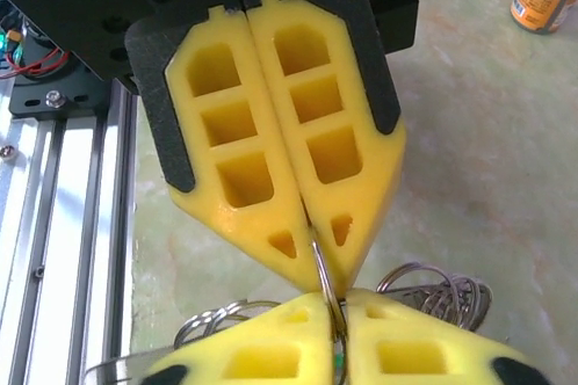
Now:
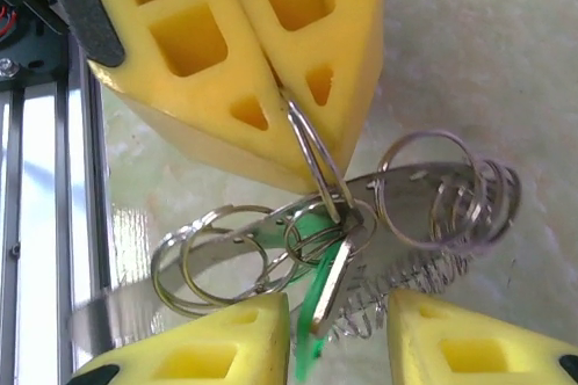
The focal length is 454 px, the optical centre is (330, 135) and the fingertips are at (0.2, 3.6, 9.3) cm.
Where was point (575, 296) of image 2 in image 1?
[563, 379]
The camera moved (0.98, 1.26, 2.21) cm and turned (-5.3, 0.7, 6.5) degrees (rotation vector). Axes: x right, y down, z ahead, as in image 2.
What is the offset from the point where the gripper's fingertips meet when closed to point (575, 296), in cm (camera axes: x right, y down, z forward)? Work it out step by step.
Same point in image 1: (563, 379)
Lens distortion: small
Corrected for the turn = (563, 379) rotated by (5.3, -0.7, -6.5) degrees = (569, 300)
Disparity in x = 569 - 575 = -6 px, too small to triangulate
Depth by eye ~ 26.1 cm
Right of the camera ~ 14.3 cm
Down from the camera ~ 9.4 cm
From the fingertips = (right, down, depth) - fingertips = (14.3, 9.4, 26.1) - (0.2, 3.6, 9.3) = (14.1, 5.8, 16.8) cm
Would the fingertips close on that exact spot? no
